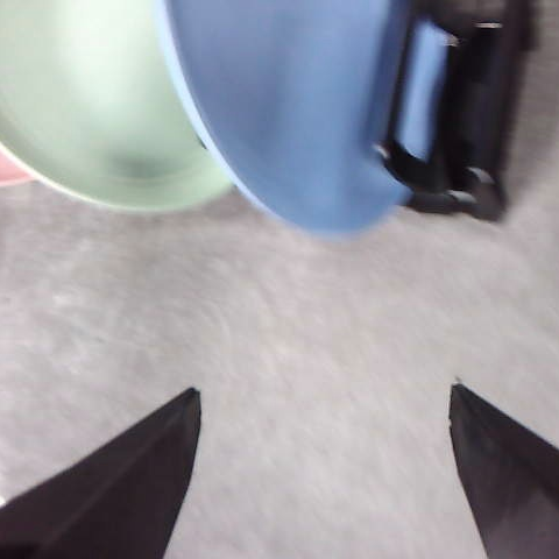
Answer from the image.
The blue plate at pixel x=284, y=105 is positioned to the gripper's left.
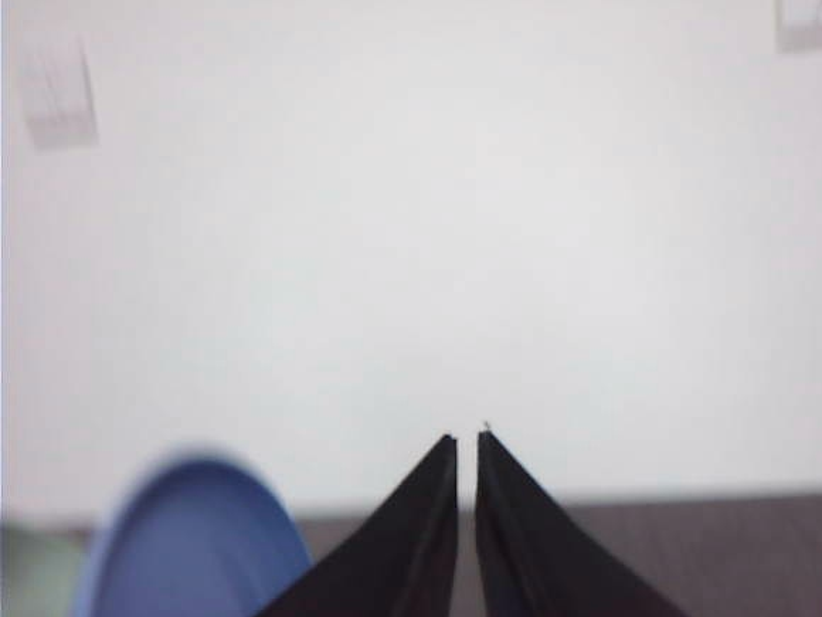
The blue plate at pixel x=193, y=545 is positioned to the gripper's left.
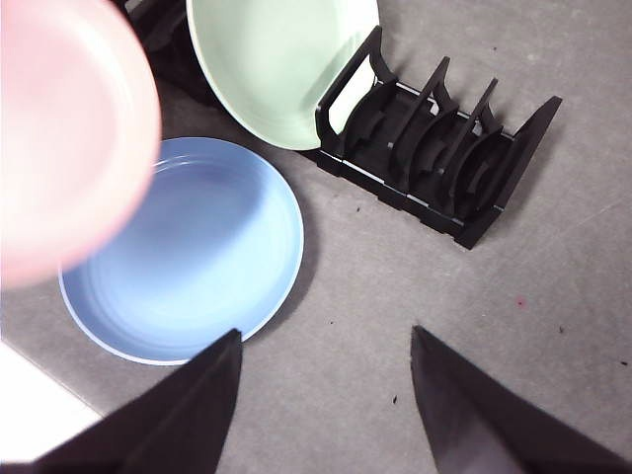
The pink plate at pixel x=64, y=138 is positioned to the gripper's left.
